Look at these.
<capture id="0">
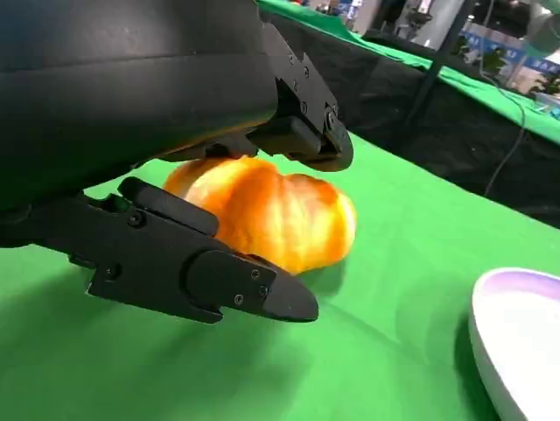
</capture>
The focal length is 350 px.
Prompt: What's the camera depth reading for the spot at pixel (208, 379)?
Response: 12.6cm.

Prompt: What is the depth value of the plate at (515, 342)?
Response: 19.2cm.

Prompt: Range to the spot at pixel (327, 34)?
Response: 85.5cm.

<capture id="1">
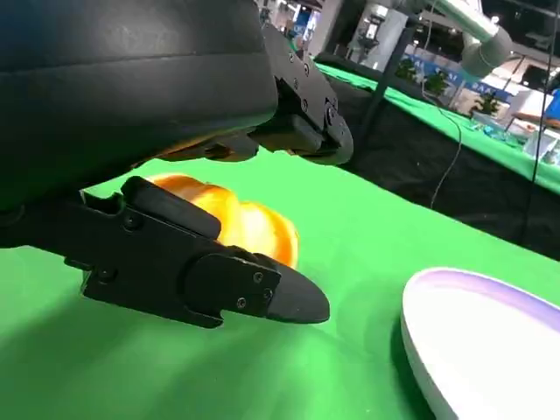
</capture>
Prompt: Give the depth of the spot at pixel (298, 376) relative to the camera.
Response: 15.7cm.

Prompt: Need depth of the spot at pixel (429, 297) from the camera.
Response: 23.3cm.

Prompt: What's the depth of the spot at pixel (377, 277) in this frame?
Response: 26.1cm.

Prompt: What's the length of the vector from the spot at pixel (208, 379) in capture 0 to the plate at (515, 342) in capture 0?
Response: 17.2cm.

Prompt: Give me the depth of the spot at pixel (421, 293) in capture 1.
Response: 22.7cm.

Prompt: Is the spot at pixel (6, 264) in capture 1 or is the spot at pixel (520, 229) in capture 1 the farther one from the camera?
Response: The spot at pixel (520, 229) in capture 1.

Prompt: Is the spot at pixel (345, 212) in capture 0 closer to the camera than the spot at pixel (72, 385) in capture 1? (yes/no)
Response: No.

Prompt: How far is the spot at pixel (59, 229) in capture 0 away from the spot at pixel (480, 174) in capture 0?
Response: 89.3cm.

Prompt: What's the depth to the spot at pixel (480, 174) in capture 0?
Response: 80.2cm.

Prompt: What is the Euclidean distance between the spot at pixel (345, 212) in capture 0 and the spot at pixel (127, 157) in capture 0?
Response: 12.2cm.

